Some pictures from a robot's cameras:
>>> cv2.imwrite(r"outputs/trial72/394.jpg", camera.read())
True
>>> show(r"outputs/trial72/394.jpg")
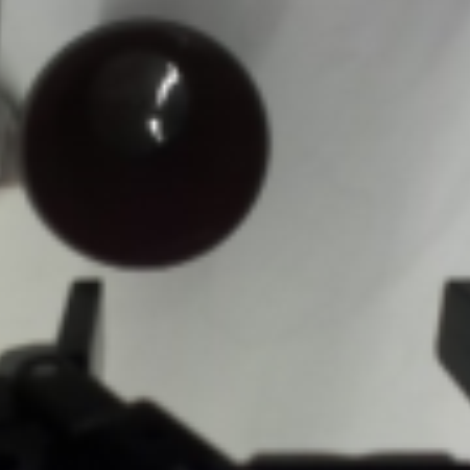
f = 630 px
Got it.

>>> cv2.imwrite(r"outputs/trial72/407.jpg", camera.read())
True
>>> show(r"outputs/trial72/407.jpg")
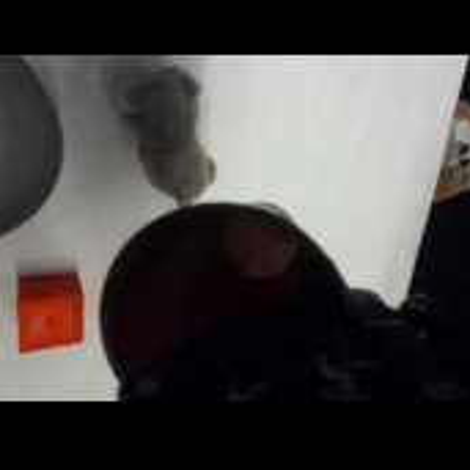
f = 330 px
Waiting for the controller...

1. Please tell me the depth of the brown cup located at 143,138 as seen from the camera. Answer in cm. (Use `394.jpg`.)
Approx. 35.5 centimeters.
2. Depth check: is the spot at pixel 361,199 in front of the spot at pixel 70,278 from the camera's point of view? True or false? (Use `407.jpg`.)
False.
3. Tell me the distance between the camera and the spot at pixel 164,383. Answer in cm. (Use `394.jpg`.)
Approx. 41.3 centimeters.
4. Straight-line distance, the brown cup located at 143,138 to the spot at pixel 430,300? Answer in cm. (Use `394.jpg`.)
Approx. 21.2 centimeters.
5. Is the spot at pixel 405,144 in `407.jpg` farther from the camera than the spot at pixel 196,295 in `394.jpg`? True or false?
True.
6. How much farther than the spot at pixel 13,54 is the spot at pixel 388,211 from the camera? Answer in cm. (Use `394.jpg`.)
Approx. 6.6 centimeters.
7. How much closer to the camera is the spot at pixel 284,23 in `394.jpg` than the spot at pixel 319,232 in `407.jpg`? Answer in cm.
18.6 centimeters.
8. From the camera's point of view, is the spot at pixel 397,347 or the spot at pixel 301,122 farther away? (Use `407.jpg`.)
The spot at pixel 301,122.
